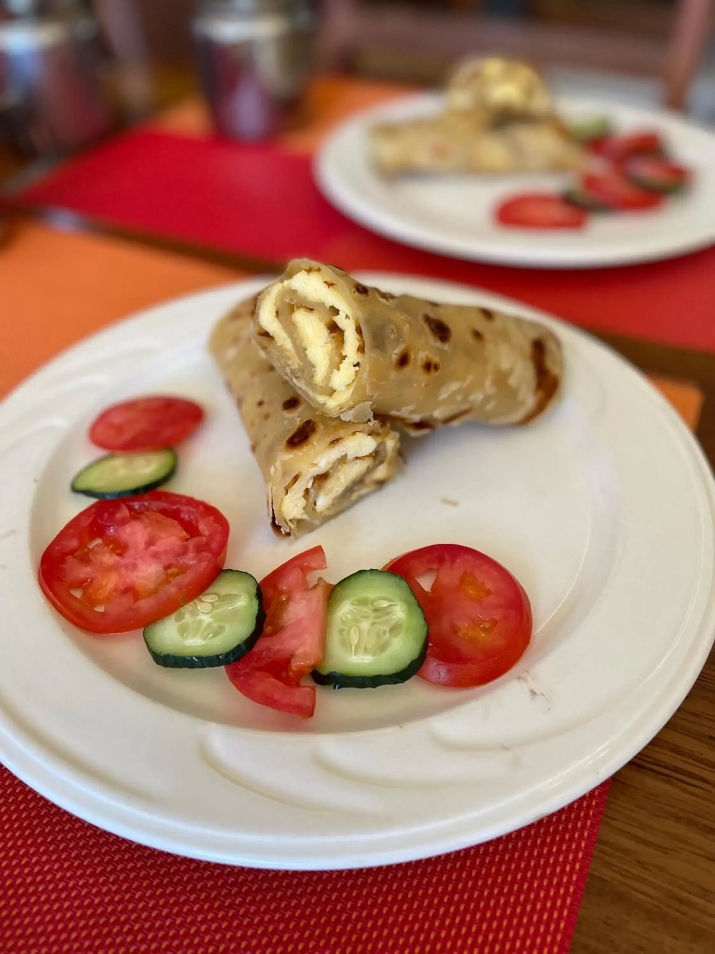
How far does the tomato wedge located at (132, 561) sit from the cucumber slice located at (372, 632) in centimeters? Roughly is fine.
8 cm
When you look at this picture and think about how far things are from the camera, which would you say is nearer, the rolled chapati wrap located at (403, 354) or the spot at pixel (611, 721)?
the spot at pixel (611, 721)
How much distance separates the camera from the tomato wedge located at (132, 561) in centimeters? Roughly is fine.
33 cm
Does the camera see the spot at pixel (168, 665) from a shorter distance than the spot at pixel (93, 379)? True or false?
true
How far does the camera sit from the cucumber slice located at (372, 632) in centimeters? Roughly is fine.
30 cm
